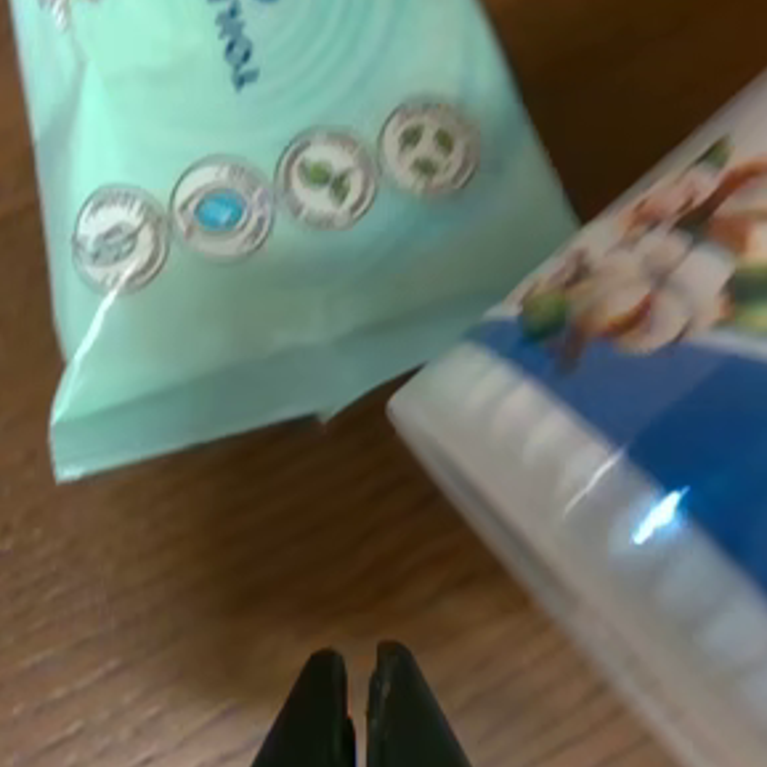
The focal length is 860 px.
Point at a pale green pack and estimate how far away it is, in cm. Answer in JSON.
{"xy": [303, 200], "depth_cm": 12.3}
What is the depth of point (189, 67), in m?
0.121
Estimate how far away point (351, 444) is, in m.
0.141
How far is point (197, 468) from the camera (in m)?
0.141
